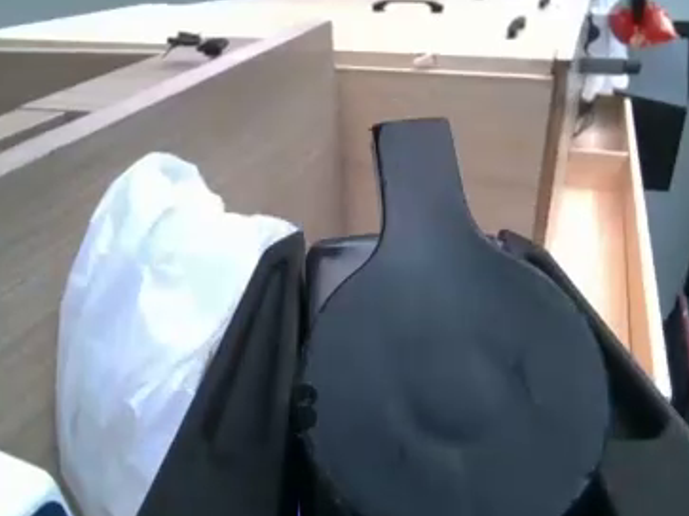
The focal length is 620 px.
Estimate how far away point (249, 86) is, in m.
0.55
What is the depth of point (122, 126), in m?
0.40
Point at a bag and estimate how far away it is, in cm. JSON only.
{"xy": [169, 251], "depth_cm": 36.8}
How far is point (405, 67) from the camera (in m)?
0.74
